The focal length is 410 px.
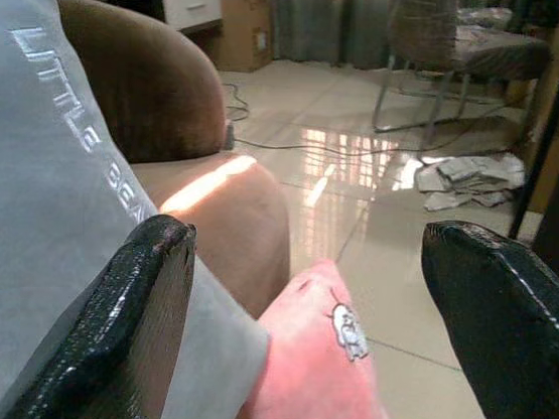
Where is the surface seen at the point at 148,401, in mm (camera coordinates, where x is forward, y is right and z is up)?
(72, -23, -34)

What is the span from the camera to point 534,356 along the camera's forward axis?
64 millimetres

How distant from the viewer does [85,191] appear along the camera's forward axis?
0.25 m

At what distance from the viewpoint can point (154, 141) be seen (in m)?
0.82

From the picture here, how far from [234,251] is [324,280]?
135 mm

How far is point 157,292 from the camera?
7.2cm

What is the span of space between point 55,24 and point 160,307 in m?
0.27

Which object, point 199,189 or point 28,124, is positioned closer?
point 28,124

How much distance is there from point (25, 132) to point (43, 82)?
0.116ft

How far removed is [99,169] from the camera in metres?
0.26

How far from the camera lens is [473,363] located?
0.08m

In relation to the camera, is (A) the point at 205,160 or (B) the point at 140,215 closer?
(B) the point at 140,215

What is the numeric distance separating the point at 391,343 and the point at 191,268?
89.0cm

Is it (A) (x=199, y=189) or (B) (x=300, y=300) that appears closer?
(B) (x=300, y=300)

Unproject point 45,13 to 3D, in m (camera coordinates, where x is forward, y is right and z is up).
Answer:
(0.261, -0.150, 0.126)

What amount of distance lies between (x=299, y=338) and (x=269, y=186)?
1.030 feet

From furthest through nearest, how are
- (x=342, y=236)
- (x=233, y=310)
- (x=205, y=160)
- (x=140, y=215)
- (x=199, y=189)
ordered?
1. (x=342, y=236)
2. (x=205, y=160)
3. (x=199, y=189)
4. (x=233, y=310)
5. (x=140, y=215)

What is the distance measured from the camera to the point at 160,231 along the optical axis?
0.09m

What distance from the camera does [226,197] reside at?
0.65 m

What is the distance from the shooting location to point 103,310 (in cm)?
6.2

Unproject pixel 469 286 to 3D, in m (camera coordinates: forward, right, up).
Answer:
(0.083, 0.038, -0.015)

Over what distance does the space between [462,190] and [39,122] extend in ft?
4.41

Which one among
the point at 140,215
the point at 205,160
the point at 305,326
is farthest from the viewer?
the point at 205,160
